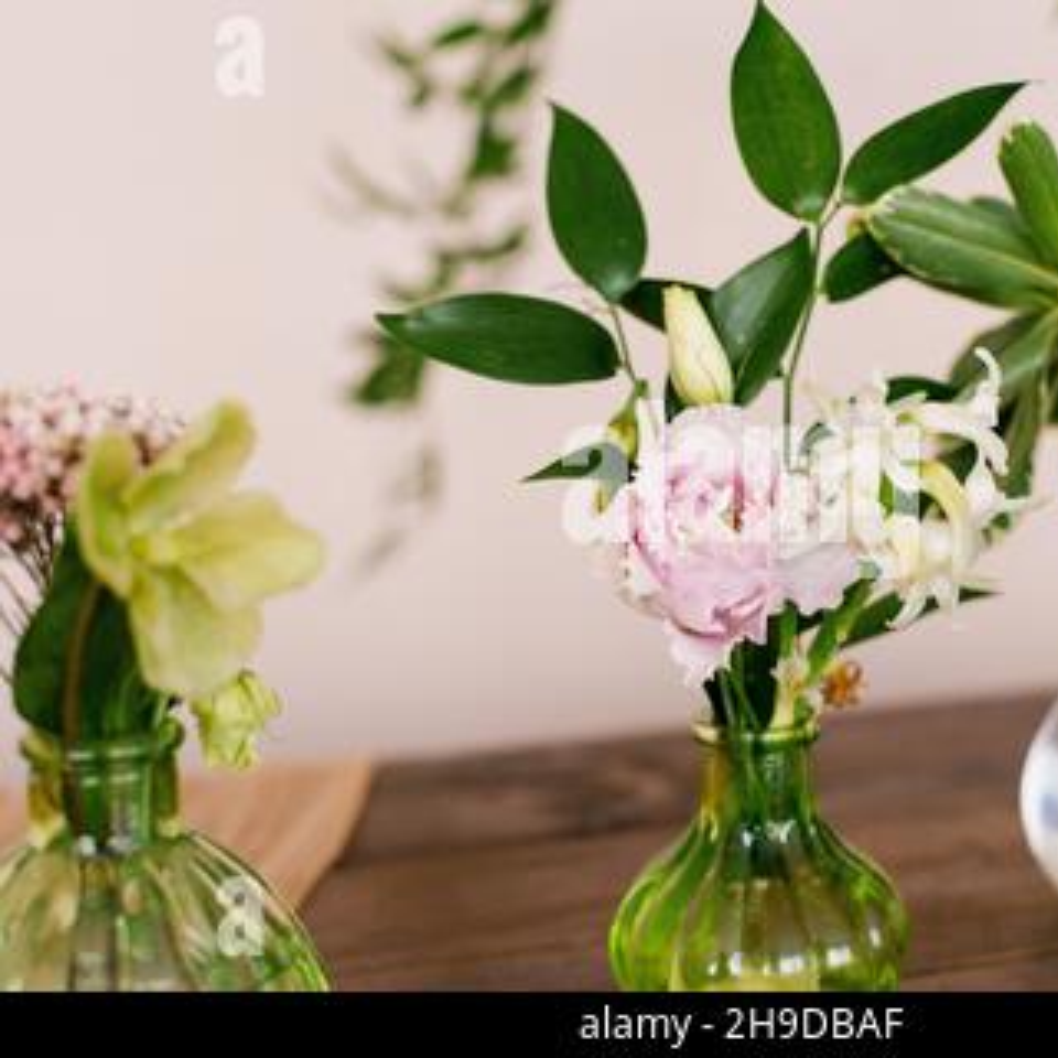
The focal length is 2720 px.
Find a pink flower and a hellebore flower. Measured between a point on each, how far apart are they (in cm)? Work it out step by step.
Pink flower: pixel (722, 537), depth ~ 71.7 cm
Hellebore flower: pixel (190, 550), depth ~ 67.7 cm
Difference in the image plane ~ 13.2 cm
Depth difference = 71.7 - 67.7 = 4.0 cm
Straight-line distance = sqrt(difference in the image plane**2 + depth difference**2) = sqrt(13.2**2 + 4.0**2) = 13.8 cm
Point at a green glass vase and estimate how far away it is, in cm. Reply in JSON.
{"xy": [758, 887], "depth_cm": 77.8}
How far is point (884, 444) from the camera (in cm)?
73.0
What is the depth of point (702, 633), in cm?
72.9
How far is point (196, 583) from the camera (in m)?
0.676
